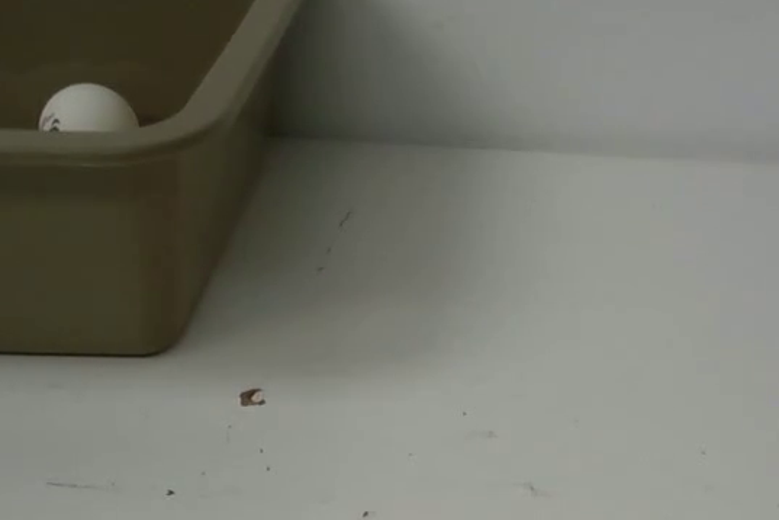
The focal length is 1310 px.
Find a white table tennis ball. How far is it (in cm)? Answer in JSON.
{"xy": [89, 108], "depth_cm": 53.2}
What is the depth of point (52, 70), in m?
0.57
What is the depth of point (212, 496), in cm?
38.8
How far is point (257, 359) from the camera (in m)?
0.45
